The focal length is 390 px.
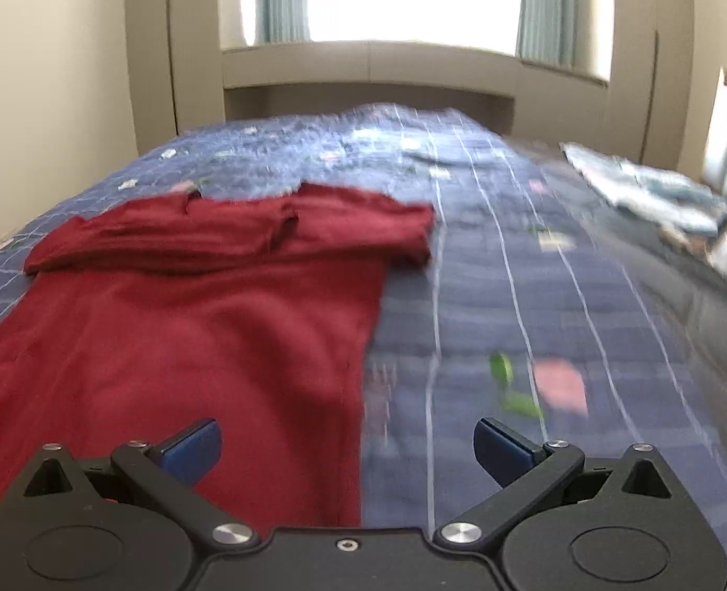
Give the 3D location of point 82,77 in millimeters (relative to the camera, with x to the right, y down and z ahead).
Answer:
(-1252, -1035, 1223)

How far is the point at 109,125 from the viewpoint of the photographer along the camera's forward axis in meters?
1.505

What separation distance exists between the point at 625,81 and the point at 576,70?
0.874 feet

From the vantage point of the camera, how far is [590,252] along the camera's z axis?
0.390 m

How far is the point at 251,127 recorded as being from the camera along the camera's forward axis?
1.101 meters

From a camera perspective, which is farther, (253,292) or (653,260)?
(653,260)

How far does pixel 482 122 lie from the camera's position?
68.51 inches

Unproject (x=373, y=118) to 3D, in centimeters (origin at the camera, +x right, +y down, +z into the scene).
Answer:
(3.2, -53.2, 109.2)

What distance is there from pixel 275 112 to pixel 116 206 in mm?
1650

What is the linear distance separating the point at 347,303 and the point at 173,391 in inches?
5.40

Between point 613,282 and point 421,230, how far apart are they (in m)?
0.203

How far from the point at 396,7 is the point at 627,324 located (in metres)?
2.178

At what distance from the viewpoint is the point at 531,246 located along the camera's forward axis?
40.2 centimetres

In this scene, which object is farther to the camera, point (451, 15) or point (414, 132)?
point (451, 15)

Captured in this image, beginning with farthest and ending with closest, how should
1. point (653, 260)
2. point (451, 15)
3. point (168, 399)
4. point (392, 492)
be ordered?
point (451, 15) → point (653, 260) → point (168, 399) → point (392, 492)

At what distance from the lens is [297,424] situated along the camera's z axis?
0.190 metres

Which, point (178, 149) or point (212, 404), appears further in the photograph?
point (178, 149)

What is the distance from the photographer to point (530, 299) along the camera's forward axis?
316 mm

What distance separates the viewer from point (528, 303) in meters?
0.310

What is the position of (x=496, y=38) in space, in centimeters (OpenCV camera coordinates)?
(75.1, -145.5, 175.4)

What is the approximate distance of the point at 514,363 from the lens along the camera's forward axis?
0.249 meters

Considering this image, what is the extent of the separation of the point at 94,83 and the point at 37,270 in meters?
1.619

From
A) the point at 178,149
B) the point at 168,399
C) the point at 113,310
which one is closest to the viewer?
the point at 168,399
